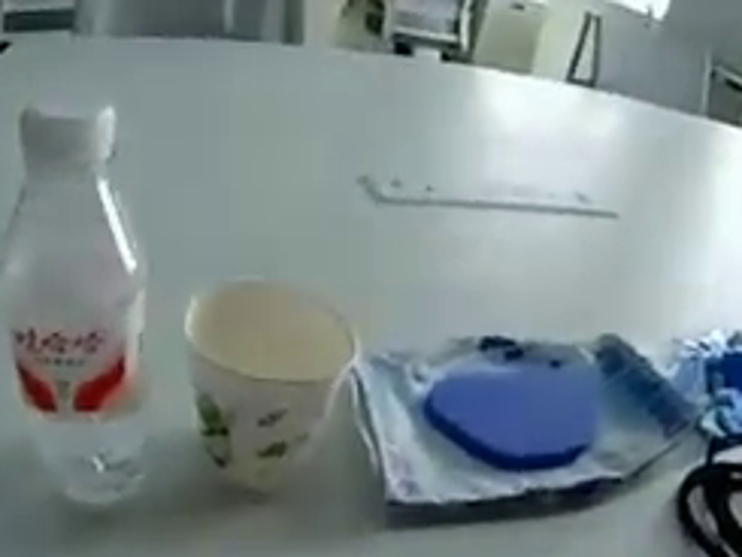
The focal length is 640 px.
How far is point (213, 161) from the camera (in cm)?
56.8
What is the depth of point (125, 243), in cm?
20.6
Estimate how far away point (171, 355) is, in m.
0.350
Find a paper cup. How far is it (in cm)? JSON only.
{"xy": [274, 349], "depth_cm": 28.6}
